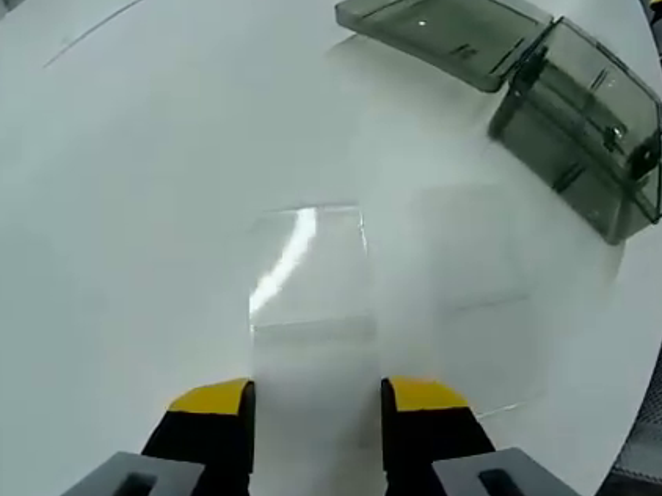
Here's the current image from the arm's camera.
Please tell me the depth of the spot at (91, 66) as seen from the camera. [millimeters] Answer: Maybe 200 millimeters.
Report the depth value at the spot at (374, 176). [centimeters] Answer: I'd estimate 16.1 centimeters.
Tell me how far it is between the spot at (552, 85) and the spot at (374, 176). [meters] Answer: Approximately 0.190 meters.
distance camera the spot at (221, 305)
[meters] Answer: It's roughly 0.136 meters from the lens.
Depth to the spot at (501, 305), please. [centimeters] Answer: It's roughly 13.9 centimeters from the lens.
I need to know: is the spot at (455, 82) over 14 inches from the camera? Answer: no
